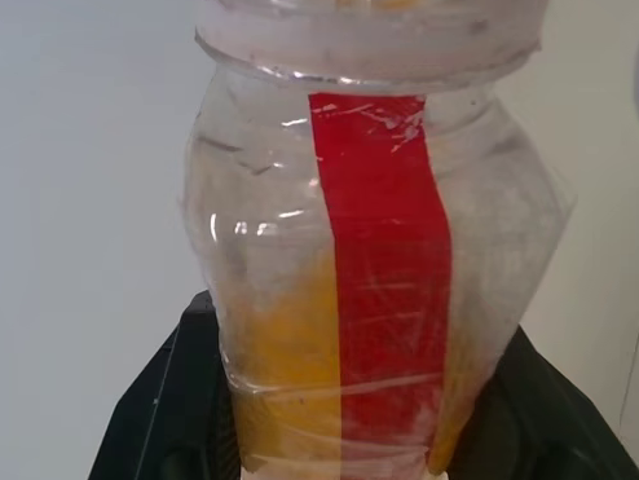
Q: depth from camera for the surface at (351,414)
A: Roughly 2.4 inches from the viewpoint.
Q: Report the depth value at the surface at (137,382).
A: About 2.6 inches.
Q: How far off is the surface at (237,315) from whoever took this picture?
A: Maybe 2.5 inches.
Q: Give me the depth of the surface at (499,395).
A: Depth: 2.7 inches.
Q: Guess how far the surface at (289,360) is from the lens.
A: Maybe 2.4 inches.
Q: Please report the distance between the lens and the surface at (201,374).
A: Maybe 2.7 inches.
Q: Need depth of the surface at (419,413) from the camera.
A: Roughly 2.5 inches from the viewpoint.
